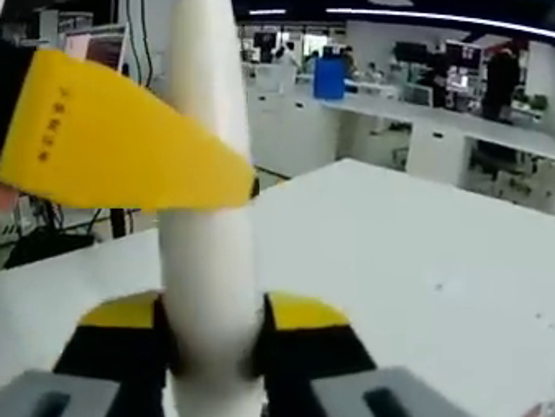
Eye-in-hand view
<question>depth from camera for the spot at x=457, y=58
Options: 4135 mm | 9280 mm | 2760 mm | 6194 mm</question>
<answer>4135 mm</answer>
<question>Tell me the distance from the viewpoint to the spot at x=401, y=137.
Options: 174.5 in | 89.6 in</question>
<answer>174.5 in</answer>
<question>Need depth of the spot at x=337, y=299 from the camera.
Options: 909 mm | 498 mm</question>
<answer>498 mm</answer>
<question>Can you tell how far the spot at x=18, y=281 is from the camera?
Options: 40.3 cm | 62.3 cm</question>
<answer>40.3 cm</answer>
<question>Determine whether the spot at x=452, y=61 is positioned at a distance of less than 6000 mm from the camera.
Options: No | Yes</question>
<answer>Yes</answer>
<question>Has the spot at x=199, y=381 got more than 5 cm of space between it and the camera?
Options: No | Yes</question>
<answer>Yes</answer>
